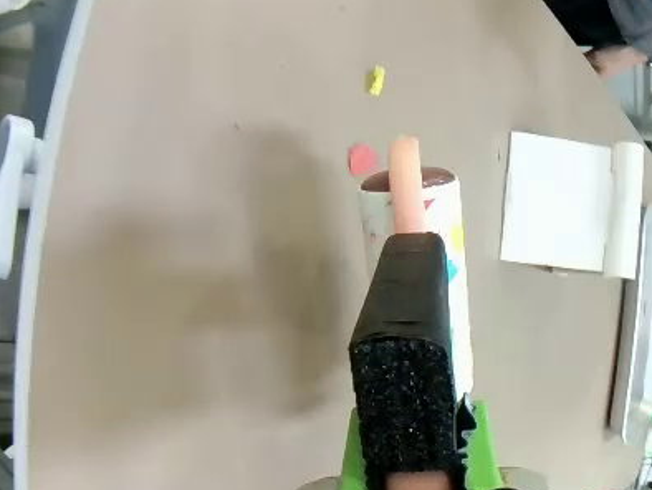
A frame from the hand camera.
Of the spot at pixel column 609, row 159 and the spot at pixel column 138, row 389, which is a longer way from the camera?

spot at pixel column 609, row 159

Of the spot at pixel column 479, row 206 and the spot at pixel column 85, row 192, which is a longer way from the camera?

spot at pixel column 479, row 206

Of the spot at pixel column 623, row 374 and the spot at pixel column 396, row 293, which is a longer way from the camera?

spot at pixel column 623, row 374

How far from the camera would you say the spot at pixel column 545, row 182 is (centimeters)? Leave out the unit.

44.8

If you measured straight from the spot at pixel column 138, row 389 to the spot at pixel column 623, row 374 with a ruler, what would you get (centimeters)? Leave out the unit.

75.8

